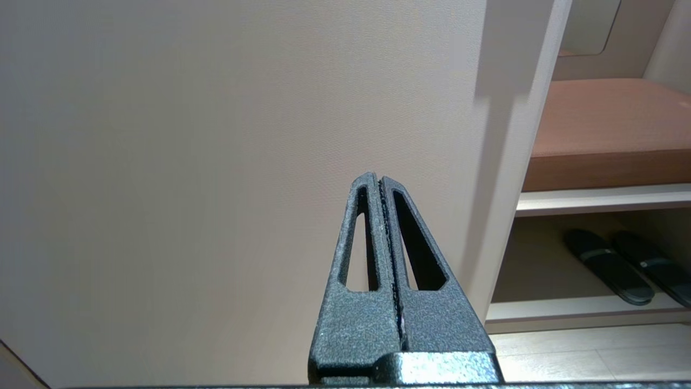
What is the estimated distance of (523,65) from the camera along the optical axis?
0.44 metres

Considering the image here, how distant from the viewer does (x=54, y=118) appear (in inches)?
17.30

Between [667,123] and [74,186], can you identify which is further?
[667,123]

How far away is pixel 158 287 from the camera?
0.62 m

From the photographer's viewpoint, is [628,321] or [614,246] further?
[614,246]

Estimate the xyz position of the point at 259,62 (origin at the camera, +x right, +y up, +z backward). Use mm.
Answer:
(-103, 165, -419)

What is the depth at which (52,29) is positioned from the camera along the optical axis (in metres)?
0.39

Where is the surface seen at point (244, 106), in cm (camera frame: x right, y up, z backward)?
(-12.9, 12.0, -44.7)

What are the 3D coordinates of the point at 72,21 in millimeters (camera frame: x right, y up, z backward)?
(-301, 197, -382)

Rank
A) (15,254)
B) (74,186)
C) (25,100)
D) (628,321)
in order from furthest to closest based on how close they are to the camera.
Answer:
1. (628,321)
2. (15,254)
3. (74,186)
4. (25,100)

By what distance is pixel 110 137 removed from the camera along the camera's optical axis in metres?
0.46

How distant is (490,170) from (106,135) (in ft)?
1.77

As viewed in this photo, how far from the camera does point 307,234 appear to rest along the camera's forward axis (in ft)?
1.87

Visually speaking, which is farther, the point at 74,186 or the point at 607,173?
the point at 607,173

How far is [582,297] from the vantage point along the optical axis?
0.95 metres

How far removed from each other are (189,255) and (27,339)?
0.41 meters

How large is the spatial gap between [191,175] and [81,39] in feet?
0.65

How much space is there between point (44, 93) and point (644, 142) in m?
1.01

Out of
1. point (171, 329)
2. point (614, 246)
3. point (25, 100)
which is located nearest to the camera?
point (25, 100)

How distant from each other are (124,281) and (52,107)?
12.20 inches

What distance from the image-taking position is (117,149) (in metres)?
0.47

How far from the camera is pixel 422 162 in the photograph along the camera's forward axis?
51.1 centimetres

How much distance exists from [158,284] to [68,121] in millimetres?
302
